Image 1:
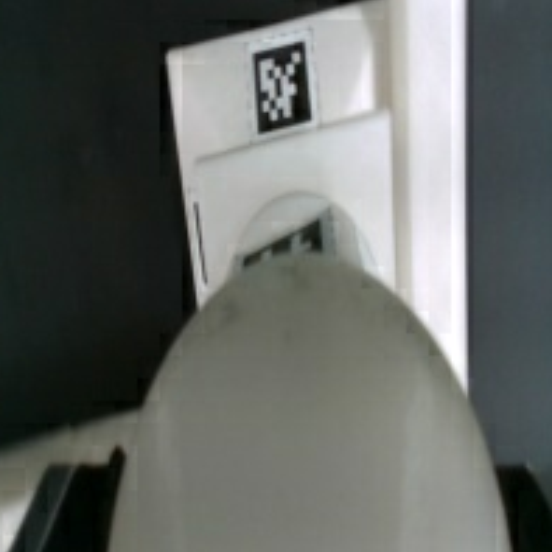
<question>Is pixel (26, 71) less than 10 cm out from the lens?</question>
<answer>No.</answer>
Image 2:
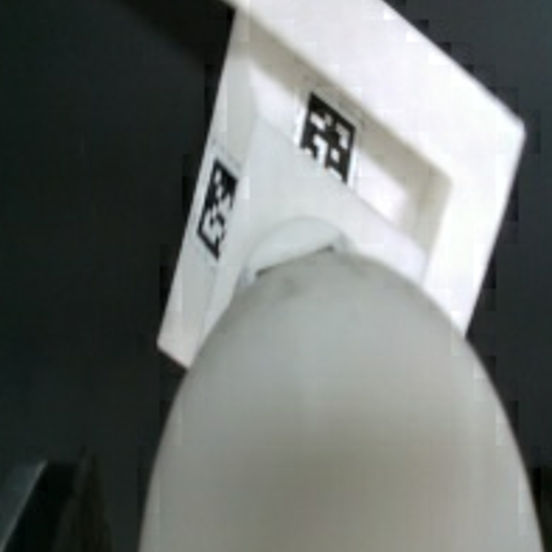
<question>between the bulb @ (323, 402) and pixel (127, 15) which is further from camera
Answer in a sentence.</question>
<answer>It's pixel (127, 15).</answer>
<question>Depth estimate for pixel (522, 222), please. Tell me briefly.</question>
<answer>Approximately 19.4 cm.</answer>
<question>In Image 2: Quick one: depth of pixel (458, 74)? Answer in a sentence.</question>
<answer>The camera is 15.6 cm from pixel (458, 74).</answer>
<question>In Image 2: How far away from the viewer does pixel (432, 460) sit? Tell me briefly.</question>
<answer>Roughly 7.3 cm from the viewpoint.</answer>
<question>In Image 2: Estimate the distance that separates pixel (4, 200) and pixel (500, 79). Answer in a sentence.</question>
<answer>The distance is about 21.1 cm.</answer>
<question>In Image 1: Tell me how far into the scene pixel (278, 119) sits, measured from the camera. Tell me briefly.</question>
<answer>About 16.0 cm.</answer>
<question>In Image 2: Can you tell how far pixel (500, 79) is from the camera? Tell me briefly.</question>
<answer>Close to 18.6 cm.</answer>
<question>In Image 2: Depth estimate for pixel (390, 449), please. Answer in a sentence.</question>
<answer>I'd estimate 7.3 cm.</answer>
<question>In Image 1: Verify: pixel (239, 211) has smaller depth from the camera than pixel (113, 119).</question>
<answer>Yes.</answer>
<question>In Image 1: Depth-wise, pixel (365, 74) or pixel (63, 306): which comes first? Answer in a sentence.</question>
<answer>It looks like pixel (365, 74) is nearer.</answer>
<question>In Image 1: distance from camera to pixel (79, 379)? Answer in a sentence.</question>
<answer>It's about 20.3 cm away.</answer>
